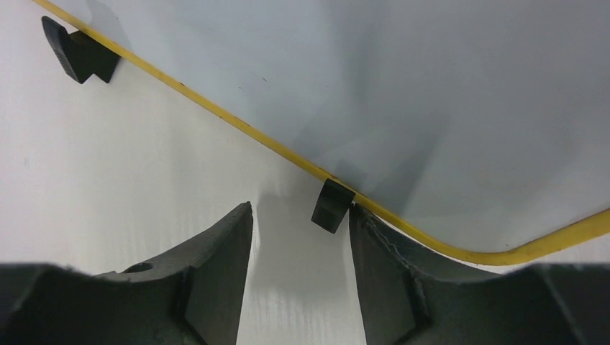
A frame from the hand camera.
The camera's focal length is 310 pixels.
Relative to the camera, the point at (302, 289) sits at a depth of 16.2 cm.
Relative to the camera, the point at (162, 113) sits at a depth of 17.7 cm.
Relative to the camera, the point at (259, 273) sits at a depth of 16.6 cm.
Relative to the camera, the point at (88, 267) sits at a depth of 18.2 cm.
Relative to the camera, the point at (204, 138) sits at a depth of 17.2 cm.
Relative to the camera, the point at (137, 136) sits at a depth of 17.9 cm.
